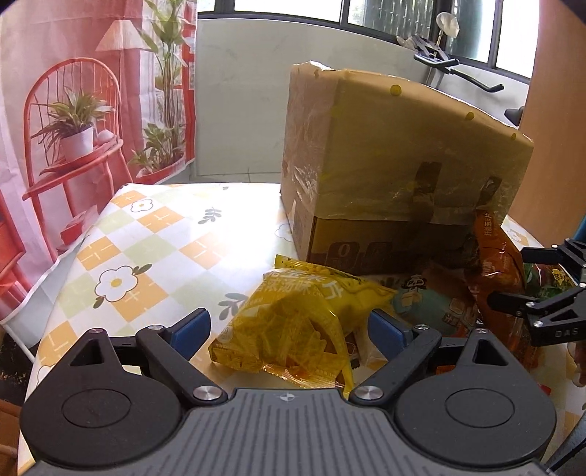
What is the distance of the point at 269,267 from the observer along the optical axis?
31.7cm

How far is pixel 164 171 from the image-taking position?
112.2 centimetres

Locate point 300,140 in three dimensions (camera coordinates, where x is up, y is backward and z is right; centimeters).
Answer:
(11.6, -28.6, 1.5)

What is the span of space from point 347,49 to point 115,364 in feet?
5.814

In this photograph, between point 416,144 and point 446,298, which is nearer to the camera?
point 416,144

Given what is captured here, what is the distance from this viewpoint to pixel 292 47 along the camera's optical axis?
4.100ft

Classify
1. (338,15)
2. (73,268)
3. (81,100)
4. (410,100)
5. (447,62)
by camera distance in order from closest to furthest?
(410,100)
(73,268)
(81,100)
(447,62)
(338,15)

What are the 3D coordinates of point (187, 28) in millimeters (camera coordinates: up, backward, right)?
(989, -882, -451)

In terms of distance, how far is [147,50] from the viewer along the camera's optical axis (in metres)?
0.742

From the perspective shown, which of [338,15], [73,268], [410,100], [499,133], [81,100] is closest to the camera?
[410,100]

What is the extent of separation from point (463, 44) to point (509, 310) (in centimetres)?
197.1

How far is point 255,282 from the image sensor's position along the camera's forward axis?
0.967 ft

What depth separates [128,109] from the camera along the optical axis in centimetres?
79.5

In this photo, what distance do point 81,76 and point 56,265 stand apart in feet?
1.953

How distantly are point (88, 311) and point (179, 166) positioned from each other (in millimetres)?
1136

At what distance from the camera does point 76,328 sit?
0.688ft

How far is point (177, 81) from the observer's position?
3.270ft

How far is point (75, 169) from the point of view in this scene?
0.651 meters

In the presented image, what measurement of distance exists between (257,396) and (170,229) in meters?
0.339

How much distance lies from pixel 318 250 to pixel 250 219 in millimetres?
146

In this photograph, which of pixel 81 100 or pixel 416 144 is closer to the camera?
pixel 416 144

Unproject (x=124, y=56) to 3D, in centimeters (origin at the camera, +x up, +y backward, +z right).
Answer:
(66.8, -65.8, -57.1)

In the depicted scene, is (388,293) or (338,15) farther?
(338,15)
